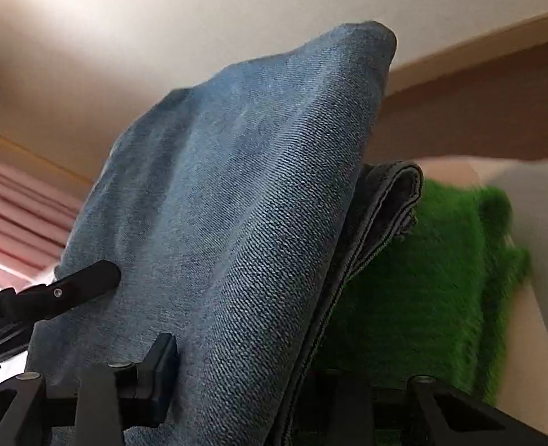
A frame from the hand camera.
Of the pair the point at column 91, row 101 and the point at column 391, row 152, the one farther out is the point at column 91, row 101.
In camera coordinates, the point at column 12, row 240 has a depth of 59.5 inches.
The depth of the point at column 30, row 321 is 7.8 inches.
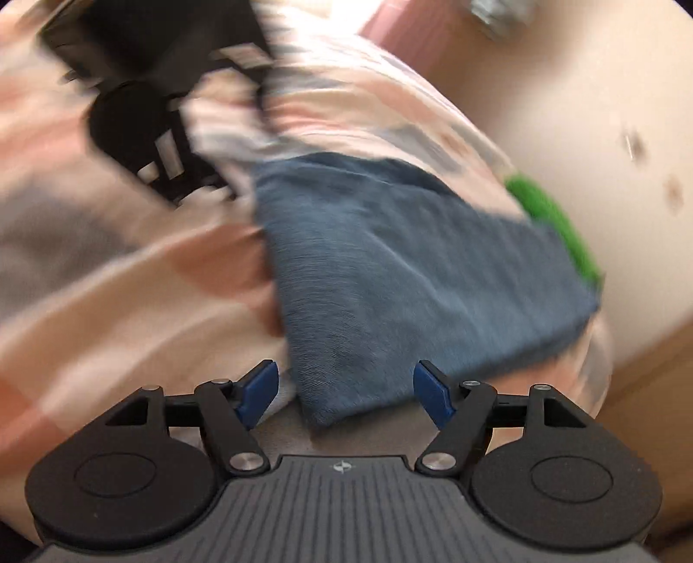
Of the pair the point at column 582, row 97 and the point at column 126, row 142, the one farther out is the point at column 582, row 97.
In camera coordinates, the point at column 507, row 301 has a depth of 12.4 inches.
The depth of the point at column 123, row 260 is 6.4 inches.
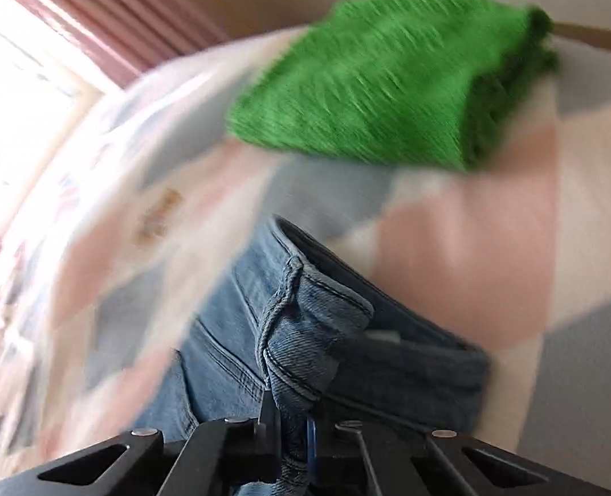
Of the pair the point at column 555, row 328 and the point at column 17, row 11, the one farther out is the point at column 17, row 11.
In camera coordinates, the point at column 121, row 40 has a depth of 61.5 inches.
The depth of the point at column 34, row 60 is 79.8 inches.
